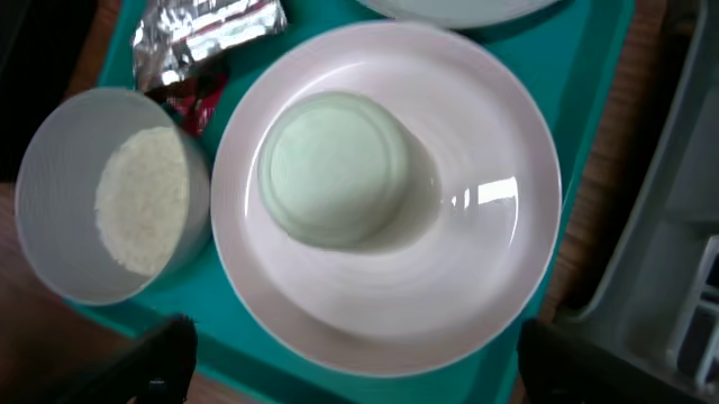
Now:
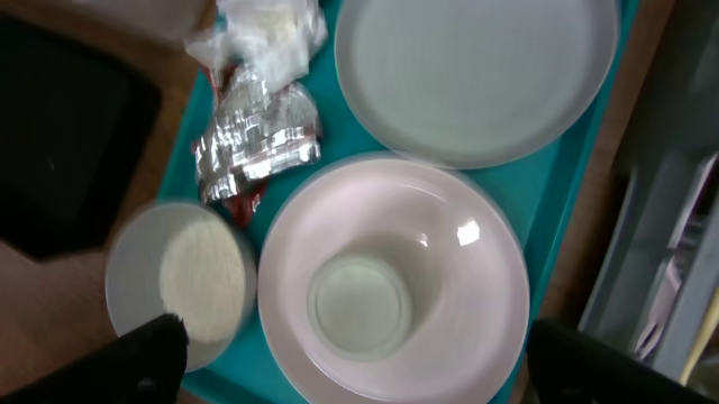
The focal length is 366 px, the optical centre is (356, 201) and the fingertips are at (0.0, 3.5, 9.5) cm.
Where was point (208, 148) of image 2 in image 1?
[146, 26]
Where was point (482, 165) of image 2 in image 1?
[493, 22]
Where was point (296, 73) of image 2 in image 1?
out of view
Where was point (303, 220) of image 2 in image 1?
[270, 112]
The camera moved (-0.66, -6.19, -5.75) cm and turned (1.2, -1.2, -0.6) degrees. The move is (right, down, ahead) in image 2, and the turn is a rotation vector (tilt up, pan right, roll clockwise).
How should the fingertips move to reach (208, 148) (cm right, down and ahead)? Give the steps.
Match in image 1: (146, 26)
Lens distortion: small
Without the rotation = (146, 26) rotated by (-1.2, 1.2, 0.6) degrees = (160, 35)
Disparity in y = 35 - 148 = -113 px
Pixels from centre = 35 - 201 = -166 px
Depth = (focal length × move down - pixels from centre × move ahead) / disparity = (366 × (-6.19) - (-166) × (-5.75)) / (-113) = (-2265.54 - 954.5) / (-113) = -3220.04 / (-113) = 28.5 cm
Right of the camera = (x - centre x) × depth / focal length = (208 - 356) × 28.5 / 366 = -11.5 cm
Down from the camera = (y - centre y) × depth / focal length = (148 - 201) × 28.5 / 366 = -4.1 cm
From the fingertips = (right, down, depth) - fingertips = (-11.5, -4.1, 28.5) - (0.0, 3.5, 9.5) = (-11.5, -7.6, 19.0) cm
Between the fingers? no
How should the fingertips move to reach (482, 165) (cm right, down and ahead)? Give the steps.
Match in image 1: (493, 22)
Lens distortion: small
Without the rotation = (493, 22) rotated by (-1.2, 1.2, 0.6) degrees = (502, 31)
Disparity in y = 31 - 165 = -134 px
Pixels from centre = 31 - 201 = -170 px
Depth = (focal length × move down - pixels from centre × move ahead) / disparity = (366 × (-6.19) - (-170) × (-5.75)) / (-134) = (-2265.54 - 977.5) / (-134) = -3243.04 / (-134) = 24.2 cm
Right of the camera = (x - centre x) × depth / focal length = (482 - 356) × 24.2 / 366 = 8.3 cm
Down from the camera = (y - centre y) × depth / focal length = (165 - 201) × 24.2 / 366 = -2.4 cm
From the fingertips = (right, down, depth) - fingertips = (8.3, -2.4, 24.2) - (0.0, 3.5, 9.5) = (8.3, -5.9, 14.7) cm
Between the fingers? no
